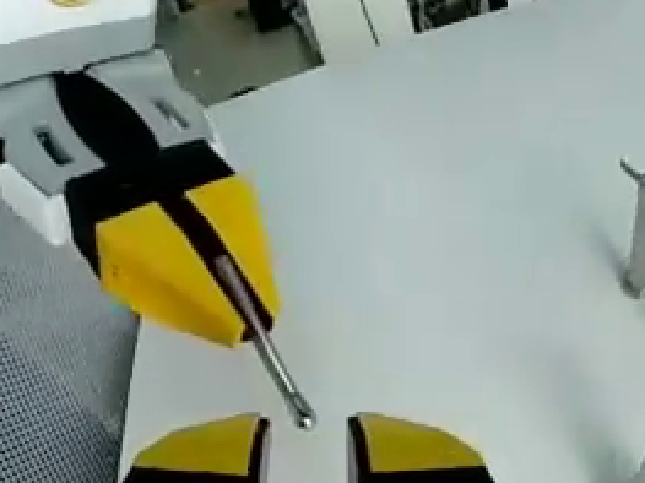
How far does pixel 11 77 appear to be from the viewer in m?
0.158

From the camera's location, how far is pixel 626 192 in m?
0.268

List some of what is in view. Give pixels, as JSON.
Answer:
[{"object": "thin silver metal cotter pin", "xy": [266, 344]}]

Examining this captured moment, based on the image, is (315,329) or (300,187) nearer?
(315,329)

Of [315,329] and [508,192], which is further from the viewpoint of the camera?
[508,192]

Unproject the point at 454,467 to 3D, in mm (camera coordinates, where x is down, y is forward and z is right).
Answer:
(41, 85, 24)

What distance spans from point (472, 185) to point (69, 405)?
0.274 meters

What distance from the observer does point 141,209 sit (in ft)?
0.460

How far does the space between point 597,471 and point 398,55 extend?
458mm

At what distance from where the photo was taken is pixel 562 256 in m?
0.252

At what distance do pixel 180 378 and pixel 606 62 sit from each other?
0.415 metres

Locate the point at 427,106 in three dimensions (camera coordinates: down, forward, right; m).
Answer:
(-0.111, 0.417, 0.089)

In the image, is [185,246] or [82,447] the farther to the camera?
[82,447]

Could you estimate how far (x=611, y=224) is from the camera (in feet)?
0.835

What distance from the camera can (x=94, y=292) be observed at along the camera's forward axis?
311 mm

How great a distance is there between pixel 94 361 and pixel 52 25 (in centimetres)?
20.1

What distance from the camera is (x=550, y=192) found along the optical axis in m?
0.290

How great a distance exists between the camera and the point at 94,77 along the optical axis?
17.9 cm
